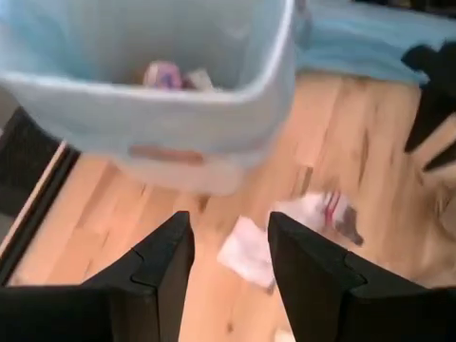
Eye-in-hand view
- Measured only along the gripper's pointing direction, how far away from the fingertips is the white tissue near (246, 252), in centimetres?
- 27.1 cm
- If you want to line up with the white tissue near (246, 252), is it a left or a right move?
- right
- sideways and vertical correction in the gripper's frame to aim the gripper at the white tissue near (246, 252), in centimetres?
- 4.6 cm right, then 19.4 cm down
